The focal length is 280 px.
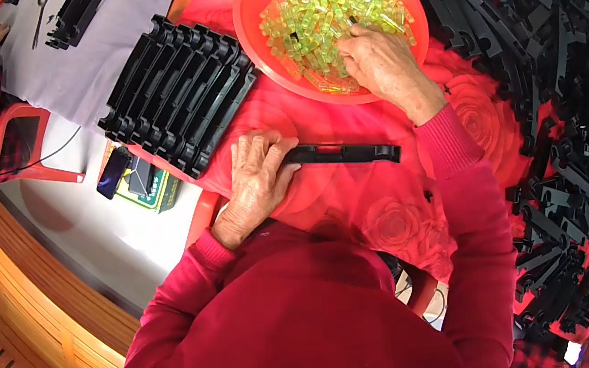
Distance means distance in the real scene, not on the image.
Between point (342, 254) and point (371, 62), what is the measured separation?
239mm

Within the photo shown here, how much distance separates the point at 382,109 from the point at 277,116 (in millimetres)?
152

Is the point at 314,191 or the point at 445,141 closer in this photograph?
the point at 445,141

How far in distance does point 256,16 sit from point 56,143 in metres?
1.174

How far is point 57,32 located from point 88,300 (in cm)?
92.4

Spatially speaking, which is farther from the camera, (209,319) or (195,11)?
(195,11)

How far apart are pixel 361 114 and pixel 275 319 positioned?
0.944 feet

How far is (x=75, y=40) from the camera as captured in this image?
33.9cm

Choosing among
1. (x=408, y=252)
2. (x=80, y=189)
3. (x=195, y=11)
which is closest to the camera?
(x=195, y=11)

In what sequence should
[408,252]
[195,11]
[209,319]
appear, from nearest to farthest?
[209,319]
[195,11]
[408,252]

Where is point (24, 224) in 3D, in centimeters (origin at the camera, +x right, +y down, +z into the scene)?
(-142.6, 18.5, 93.2)

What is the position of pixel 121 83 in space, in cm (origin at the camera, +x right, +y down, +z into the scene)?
(-25.5, -15.7, 33.9)

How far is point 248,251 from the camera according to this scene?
0.411 m

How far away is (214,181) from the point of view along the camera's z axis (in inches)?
15.16

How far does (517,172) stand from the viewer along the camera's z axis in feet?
1.374

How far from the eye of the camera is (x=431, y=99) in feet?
0.838

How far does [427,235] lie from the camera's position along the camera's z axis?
1.344 feet

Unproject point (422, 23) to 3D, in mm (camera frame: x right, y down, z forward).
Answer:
(178, -220, 305)

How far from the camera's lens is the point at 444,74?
380 millimetres

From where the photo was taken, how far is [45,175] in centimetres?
94.2

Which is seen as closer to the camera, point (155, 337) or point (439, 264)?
point (155, 337)

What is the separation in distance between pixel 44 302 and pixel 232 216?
954mm

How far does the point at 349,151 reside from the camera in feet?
1.264
